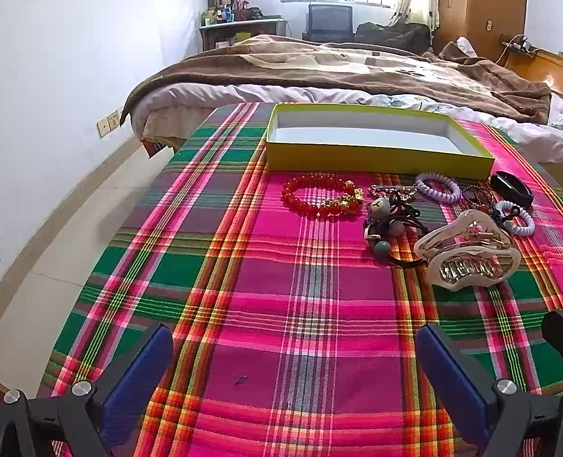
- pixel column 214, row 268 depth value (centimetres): 21.3
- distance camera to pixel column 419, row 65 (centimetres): 139.7
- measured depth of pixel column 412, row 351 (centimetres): 15.3
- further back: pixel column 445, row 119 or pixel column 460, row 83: pixel column 460, row 83
